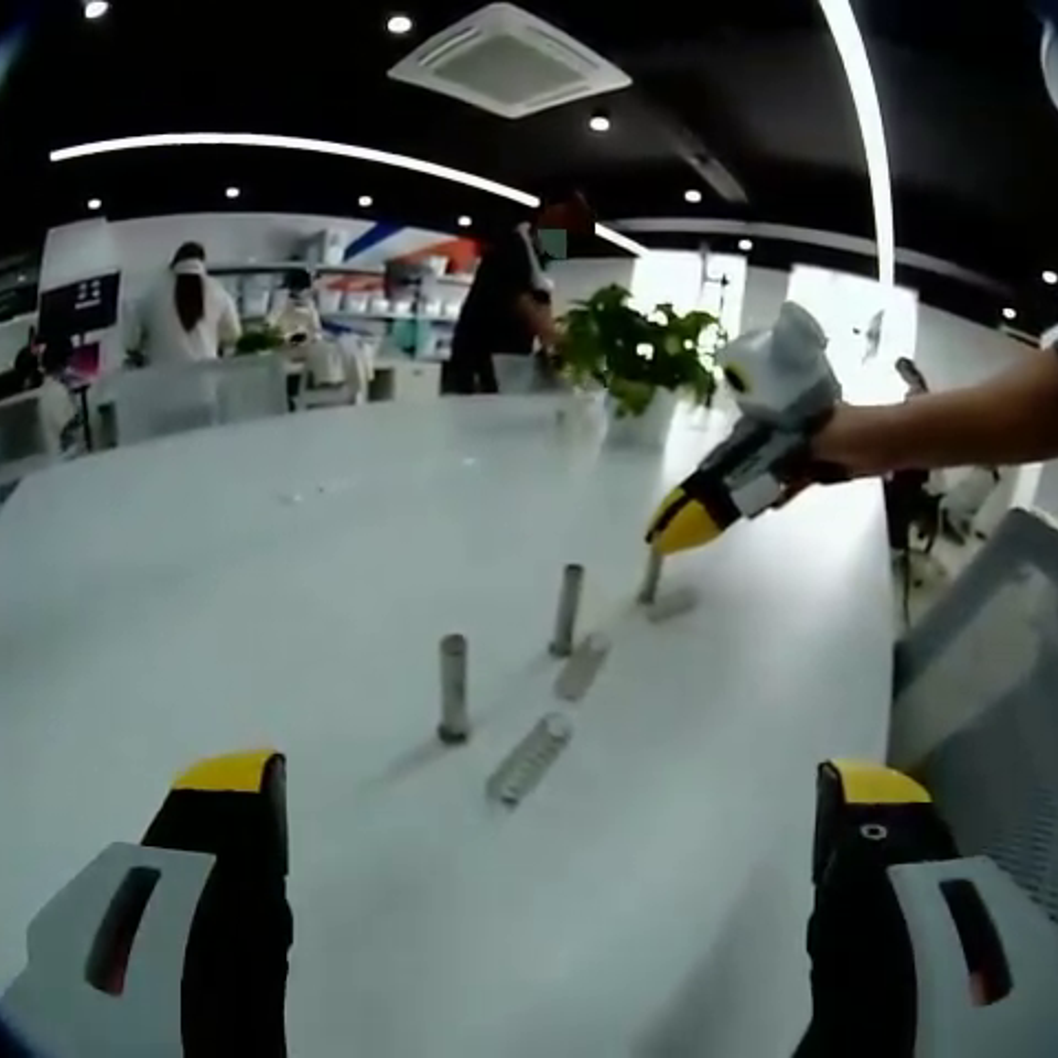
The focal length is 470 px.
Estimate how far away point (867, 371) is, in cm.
357.8
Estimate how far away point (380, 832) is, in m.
0.15
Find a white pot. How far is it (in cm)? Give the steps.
Position in the image: (629, 430)
Edges: (609, 419), (671, 419)
Span in the image = 671 - 609 = 62 px
True span: about 12.6 cm
Distance from the camera = focal length * true span / span in the image = 470 * 12.6 / 62 = 95.5 cm
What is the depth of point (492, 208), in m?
4.42
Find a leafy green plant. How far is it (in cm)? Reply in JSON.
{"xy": [616, 347], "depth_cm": 88.5}
